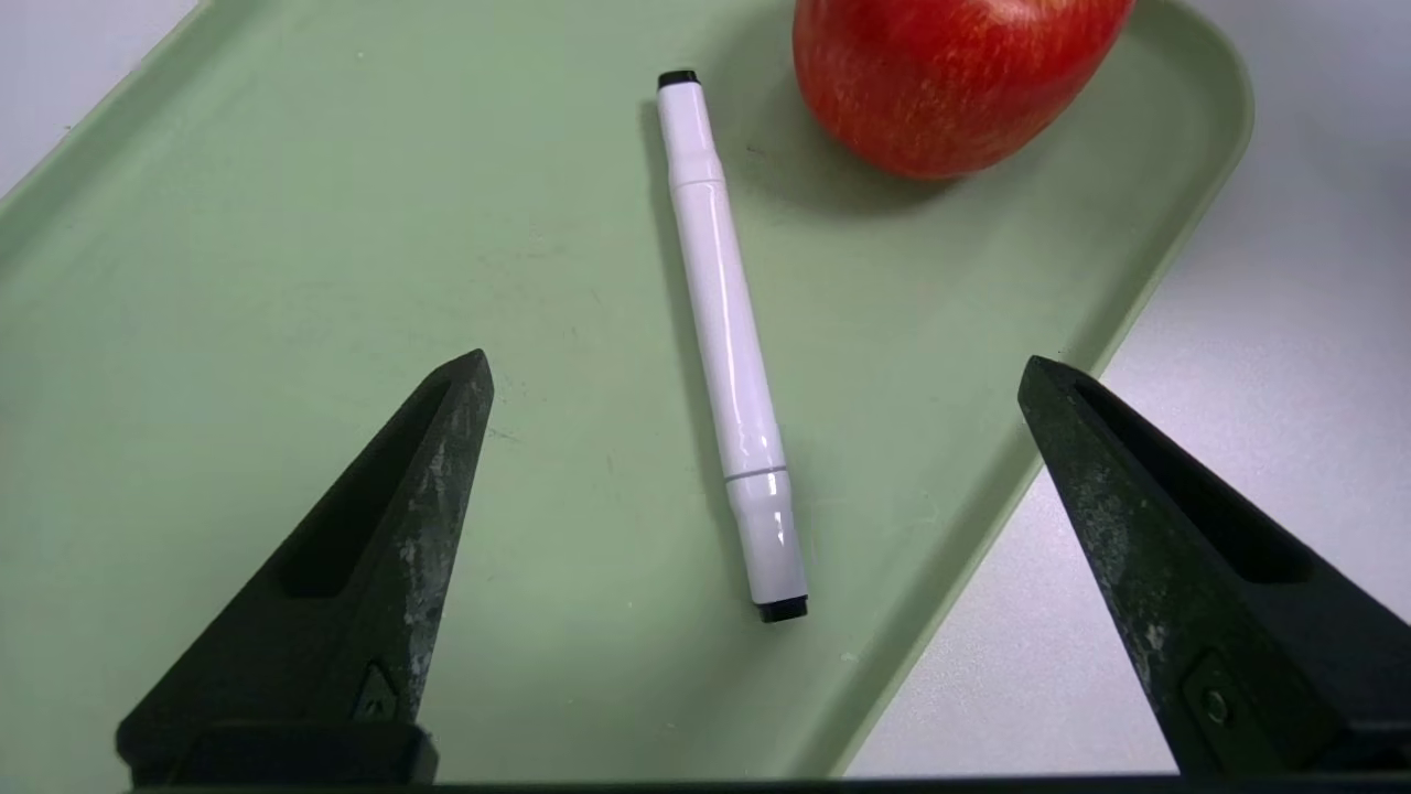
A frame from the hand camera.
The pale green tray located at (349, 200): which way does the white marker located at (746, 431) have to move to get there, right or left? left
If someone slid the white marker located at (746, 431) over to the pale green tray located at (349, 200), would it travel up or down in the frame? up
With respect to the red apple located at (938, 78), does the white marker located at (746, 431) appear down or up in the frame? down
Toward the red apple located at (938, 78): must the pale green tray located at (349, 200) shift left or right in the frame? right
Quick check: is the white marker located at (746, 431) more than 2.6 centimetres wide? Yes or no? No.
